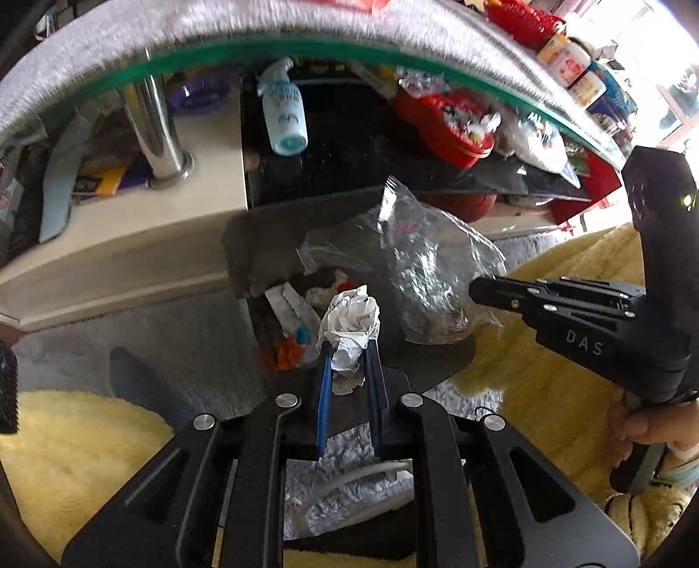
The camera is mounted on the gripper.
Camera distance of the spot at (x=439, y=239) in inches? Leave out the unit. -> 6.5
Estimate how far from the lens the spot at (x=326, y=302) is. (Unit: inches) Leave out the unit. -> 16.5
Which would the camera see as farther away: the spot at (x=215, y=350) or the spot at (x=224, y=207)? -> spot at (x=215, y=350)
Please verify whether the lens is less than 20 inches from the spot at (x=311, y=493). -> Yes.
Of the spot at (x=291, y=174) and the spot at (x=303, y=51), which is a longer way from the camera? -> spot at (x=291, y=174)
